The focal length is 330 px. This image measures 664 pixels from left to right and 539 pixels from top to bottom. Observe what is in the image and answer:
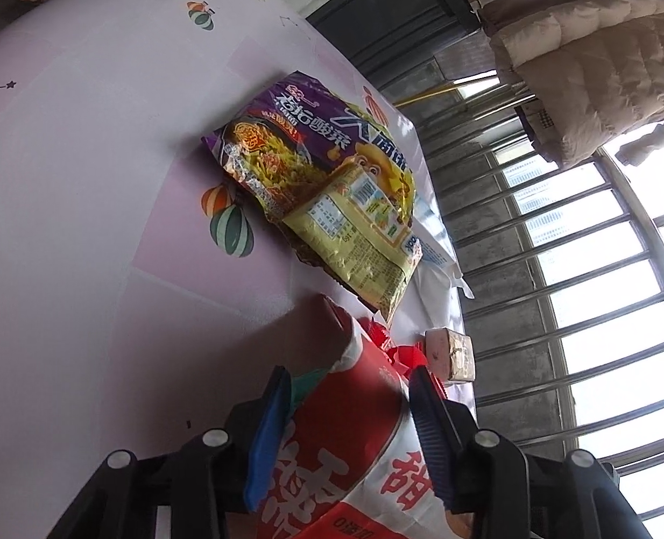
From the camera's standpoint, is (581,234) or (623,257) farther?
(581,234)

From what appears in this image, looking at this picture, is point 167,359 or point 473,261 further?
point 473,261

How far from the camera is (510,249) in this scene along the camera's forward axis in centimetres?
106.6

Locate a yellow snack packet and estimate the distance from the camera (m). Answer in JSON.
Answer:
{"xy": [357, 235], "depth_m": 0.222}

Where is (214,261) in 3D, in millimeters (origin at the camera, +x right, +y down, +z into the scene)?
(-61, -5, 165)

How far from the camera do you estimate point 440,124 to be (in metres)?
1.542

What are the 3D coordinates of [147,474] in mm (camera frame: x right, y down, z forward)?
(-52, 54, 67)

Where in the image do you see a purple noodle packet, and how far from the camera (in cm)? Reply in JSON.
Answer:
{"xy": [303, 149], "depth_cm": 25.0}

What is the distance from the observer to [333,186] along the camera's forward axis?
0.730ft

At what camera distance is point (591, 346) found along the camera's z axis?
75.0cm

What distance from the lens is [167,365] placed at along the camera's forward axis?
0.408 ft

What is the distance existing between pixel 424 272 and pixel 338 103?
0.646 ft

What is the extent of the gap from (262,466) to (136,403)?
0.219 ft

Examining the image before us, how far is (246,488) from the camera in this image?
0.212ft

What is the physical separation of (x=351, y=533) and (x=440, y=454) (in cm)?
5.7

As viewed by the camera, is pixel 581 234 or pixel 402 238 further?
pixel 581 234

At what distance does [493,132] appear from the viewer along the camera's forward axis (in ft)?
4.392

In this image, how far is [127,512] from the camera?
0.049 metres

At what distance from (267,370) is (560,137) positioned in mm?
907
